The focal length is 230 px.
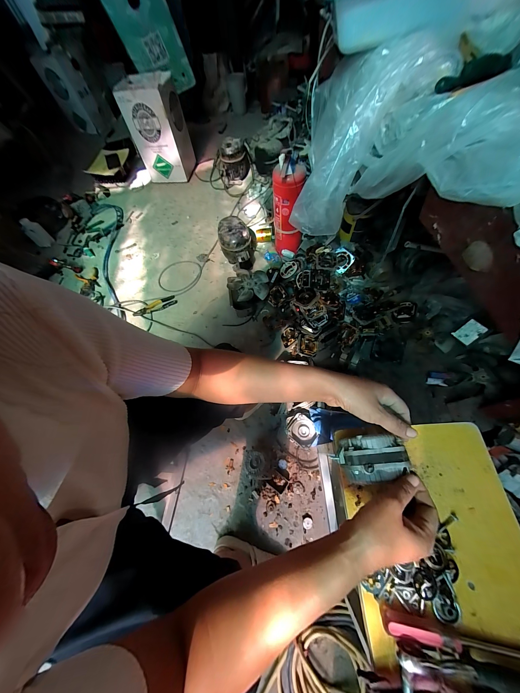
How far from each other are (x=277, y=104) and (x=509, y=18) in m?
1.673

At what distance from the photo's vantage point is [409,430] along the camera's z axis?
0.310m

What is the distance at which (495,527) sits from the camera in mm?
331

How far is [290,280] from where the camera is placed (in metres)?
0.963

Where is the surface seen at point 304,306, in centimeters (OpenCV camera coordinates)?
(16.3, -14.9, 85.3)

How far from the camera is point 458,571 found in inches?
12.35

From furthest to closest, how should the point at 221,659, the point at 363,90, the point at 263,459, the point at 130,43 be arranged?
the point at 130,43 → the point at 263,459 → the point at 363,90 → the point at 221,659

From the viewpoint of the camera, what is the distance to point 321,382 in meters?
0.317

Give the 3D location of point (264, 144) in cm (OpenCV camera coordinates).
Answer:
(2.5, -110.2, 125.8)

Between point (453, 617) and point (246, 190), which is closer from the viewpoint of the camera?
point (453, 617)

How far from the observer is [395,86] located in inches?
15.63

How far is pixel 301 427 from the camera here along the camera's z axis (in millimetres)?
741

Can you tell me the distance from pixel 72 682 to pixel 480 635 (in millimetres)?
442

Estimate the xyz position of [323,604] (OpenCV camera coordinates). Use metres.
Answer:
(0.063, 0.259, 0.232)

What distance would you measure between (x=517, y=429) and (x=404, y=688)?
69.7 cm

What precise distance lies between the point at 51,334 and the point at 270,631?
0.337 m

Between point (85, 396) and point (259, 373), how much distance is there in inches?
7.99

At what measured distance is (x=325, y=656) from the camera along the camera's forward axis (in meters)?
0.591

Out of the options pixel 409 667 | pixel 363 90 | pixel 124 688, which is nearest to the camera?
pixel 124 688

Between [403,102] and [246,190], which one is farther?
[246,190]

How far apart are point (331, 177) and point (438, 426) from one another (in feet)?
1.783

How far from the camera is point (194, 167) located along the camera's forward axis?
145.9 cm

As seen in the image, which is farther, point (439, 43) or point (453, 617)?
point (439, 43)
